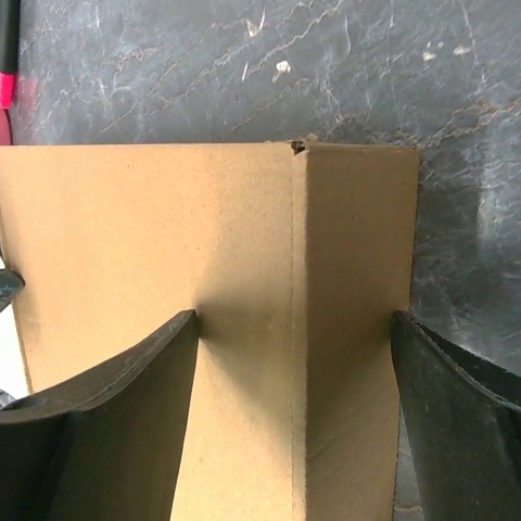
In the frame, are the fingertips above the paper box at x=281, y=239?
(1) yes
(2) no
2
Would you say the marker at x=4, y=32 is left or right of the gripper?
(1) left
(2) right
1
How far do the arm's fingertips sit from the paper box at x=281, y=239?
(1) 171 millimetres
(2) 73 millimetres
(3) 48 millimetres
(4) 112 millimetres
3
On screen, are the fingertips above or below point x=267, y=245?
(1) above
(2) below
2
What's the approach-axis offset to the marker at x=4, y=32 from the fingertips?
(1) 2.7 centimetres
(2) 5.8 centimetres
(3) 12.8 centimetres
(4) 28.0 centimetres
4
